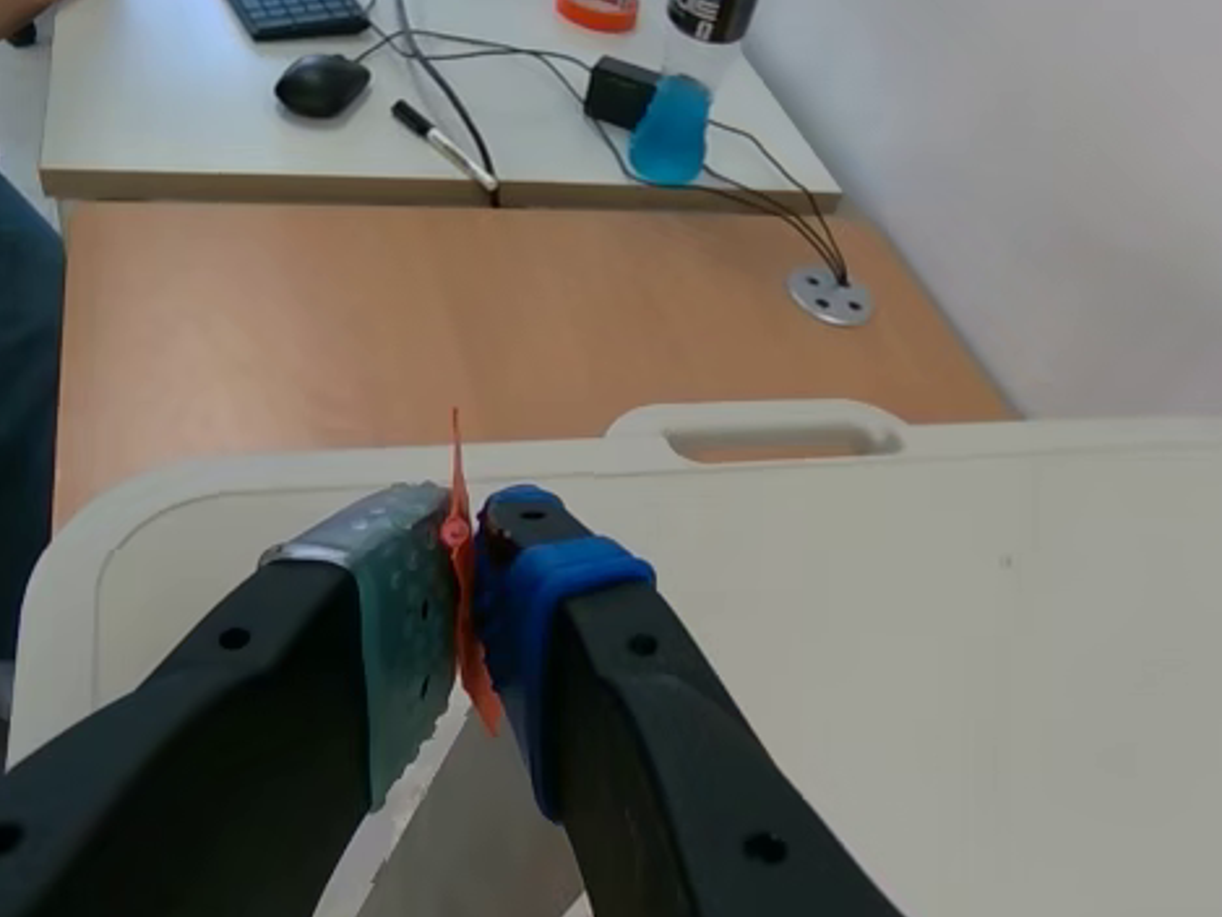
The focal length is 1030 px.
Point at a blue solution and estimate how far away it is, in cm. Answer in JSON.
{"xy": [670, 136], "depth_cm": 88.3}
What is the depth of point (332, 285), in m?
0.745
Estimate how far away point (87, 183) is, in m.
0.761
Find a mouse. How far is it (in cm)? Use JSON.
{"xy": [319, 84], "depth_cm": 85.0}
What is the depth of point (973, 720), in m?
0.333
